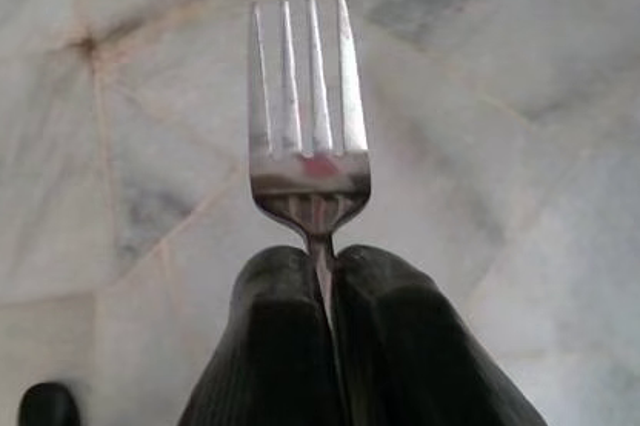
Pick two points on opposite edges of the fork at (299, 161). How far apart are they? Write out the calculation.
Physical span ≈ 2.3 cm
Edge pixels: (249, 163), (367, 159)
Span in pixels = √((367 − 249)² + (163 − 159)²) = 118 px
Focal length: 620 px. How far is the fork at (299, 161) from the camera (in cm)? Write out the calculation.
Distance from the camera = focal length × physical span ÷ span in pixels = 620 × 2.3 ÷ 118 = 12.1 cm
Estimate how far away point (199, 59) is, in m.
0.77
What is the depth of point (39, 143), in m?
0.78
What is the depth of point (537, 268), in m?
0.65
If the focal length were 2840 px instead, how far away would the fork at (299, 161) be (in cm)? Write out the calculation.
Distance from the camera = focal length × physical span ÷ span in pixels = 2840 × 2.3 ÷ 118 = 55.4 cm
